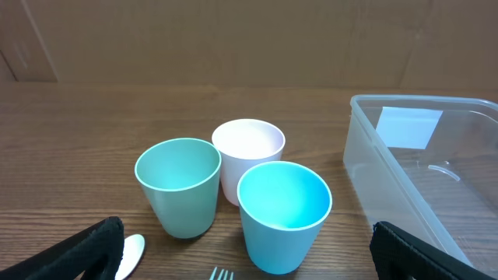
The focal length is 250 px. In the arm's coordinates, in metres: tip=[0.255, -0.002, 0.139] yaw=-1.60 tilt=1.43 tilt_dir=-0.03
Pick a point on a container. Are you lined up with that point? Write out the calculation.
Container: at (421, 152)
Going straight down, the gripper lands: below the picture
Gap right in the picture ~ 0.255 m
Gap up in the picture ~ 0.236 m
Picture right, in the arm's axes = (cos(yaw), sin(yaw)) = (cos(-1.60), sin(-1.60)) = (-0.029, -1.000)
Picture up, in the arm's axes = (-sin(yaw), cos(yaw)) = (1.000, -0.029)
Move = gap right * picture right + gap up * picture up = 0.255 * (-0.029, -1.000) + 0.236 * (1.000, -0.029) = (0.229, -0.262) m
Goal = tip + move = (0.255, -0.002) + (0.229, -0.262) = (0.484, -0.264) m
Length of the move = sqrt(0.229**2 + (-0.262)**2) = 0.348 m
Lined up (within 0.02 m)? 0.348 >= 0.02, so no
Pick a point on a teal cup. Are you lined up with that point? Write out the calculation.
Teal cup: at (177, 166)
Going straight down, the gripper lands: below the picture
Gap right in the picture ~ -0.076 m
Gap up in the picture ~ 0.153 m
Picture right, in the arm's axes = (cos(yaw), sin(yaw)) = (cos(-1.60), sin(-1.60)) = (-0.029, -1.000)
Picture up, in the arm's axes = (-sin(yaw), cos(yaw)) = (1.000, -0.029)
Move = gap right * picture right + gap up * picture up = -0.076 * (-0.029, -1.000) + 0.153 * (1.000, -0.029) = (0.155, 0.072) m
Goal = tip + move = (0.255, -0.002) + (0.155, 0.072) = (0.410, 0.070) m
Length of the move = sqrt(0.155**2 + 0.072**2) = 0.171 m
Lined up (within 0.02 m)? 0.171 >= 0.02, so no
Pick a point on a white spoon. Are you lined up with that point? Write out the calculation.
White spoon: at (135, 240)
Going straight down, the gripper lands: below the picture
Gap right in the picture ~ -0.109 m
Gap up in the picture ~ 0.092 m
Picture right, in the arm's axes = (cos(yaw), sin(yaw)) = (cos(-1.60), sin(-1.60)) = (-0.029, -1.000)
Picture up, in the arm's axes = (-sin(yaw), cos(yaw)) = (1.000, -0.029)
Move = gap right * picture right + gap up * picture up = -0.109 * (-0.029, -1.000) + 0.092 * (1.000, -0.029) = (0.095, 0.106) m
Goal = tip + move = (0.255, -0.002) + (0.095, 0.106) = (0.350, 0.104) m
Length of the move = sqrt(0.095**2 + 0.106**2) = 0.142 m
Lined up (within 0.02 m)? 0.142 >= 0.02, so no
